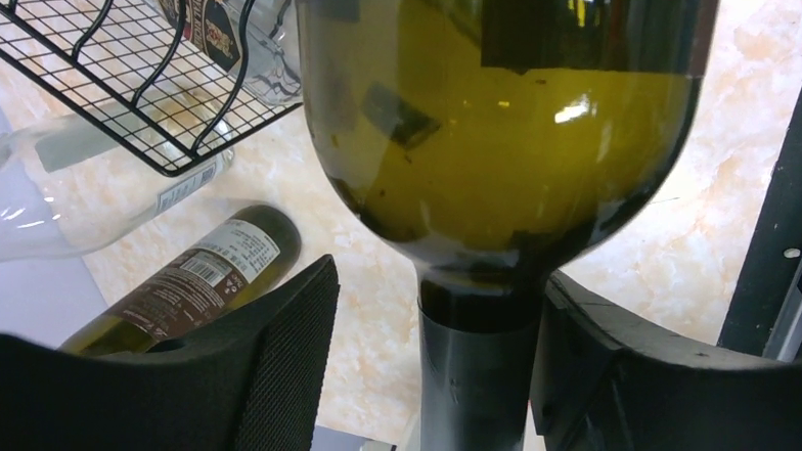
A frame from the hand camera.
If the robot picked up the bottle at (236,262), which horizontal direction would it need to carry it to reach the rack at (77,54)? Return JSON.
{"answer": "left"}
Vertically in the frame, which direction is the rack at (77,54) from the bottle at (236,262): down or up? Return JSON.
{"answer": "up"}
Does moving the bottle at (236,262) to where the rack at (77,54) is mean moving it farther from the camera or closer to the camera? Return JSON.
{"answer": "closer"}
